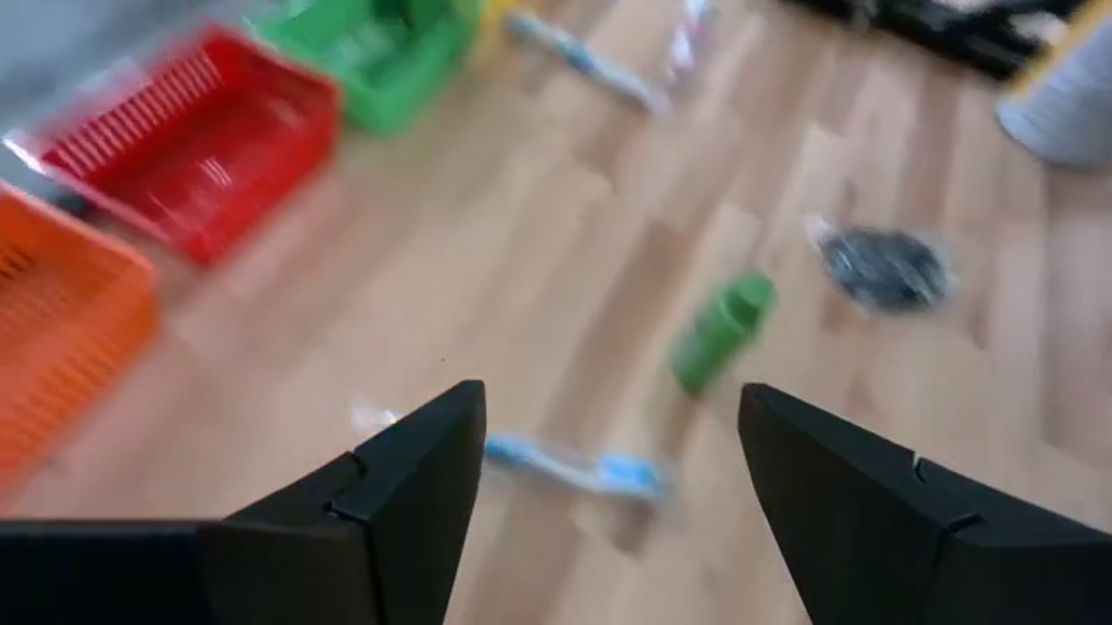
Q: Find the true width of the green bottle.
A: Something like 3.1 centimetres.
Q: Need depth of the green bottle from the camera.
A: Its depth is about 30.7 centimetres.
